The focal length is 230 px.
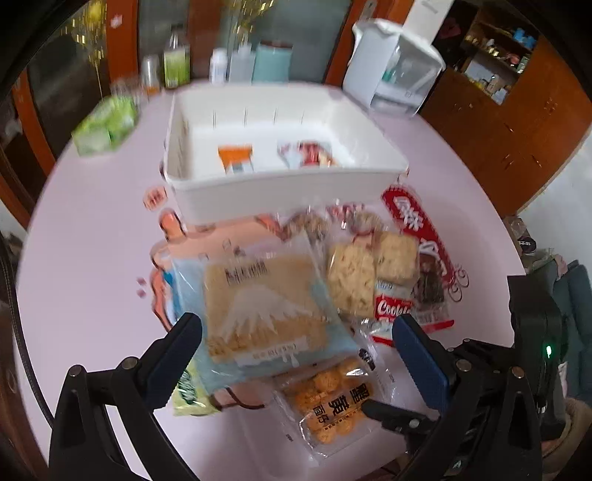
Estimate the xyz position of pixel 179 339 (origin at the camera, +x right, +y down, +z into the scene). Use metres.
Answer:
(-0.048, 0.037, 0.082)

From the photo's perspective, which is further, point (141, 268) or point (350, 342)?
point (141, 268)

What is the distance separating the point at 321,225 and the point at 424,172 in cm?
37.4

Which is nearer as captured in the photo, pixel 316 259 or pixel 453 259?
pixel 316 259

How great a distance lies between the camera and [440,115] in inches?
61.20

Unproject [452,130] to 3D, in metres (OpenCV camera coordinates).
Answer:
(1.460, -1.109, 1.504)

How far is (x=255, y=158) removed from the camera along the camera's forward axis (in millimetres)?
338

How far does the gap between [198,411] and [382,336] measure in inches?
8.22

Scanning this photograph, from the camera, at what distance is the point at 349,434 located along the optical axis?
15.4cm

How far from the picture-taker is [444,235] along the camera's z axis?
1.185ft

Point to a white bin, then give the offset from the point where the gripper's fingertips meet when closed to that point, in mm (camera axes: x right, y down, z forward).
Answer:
(259, 192), offset (-37, -96, 102)

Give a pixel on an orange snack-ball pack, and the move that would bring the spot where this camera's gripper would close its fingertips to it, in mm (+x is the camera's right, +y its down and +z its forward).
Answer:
[329, 410], offset (30, 102, 28)

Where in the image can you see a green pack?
(107, 121)

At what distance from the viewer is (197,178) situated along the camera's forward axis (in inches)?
11.51

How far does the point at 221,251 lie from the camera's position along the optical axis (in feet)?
0.822

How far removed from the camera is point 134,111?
0.313 metres

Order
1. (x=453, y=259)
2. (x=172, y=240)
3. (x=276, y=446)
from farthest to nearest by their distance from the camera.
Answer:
(x=453, y=259) → (x=172, y=240) → (x=276, y=446)

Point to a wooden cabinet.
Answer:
(510, 121)

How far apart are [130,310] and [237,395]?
0.466 ft

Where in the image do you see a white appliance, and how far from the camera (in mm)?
(392, 70), 445 mm

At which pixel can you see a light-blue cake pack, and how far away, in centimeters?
[266,314], 18.5 centimeters

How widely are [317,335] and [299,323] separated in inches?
0.72

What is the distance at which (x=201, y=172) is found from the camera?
0.300m
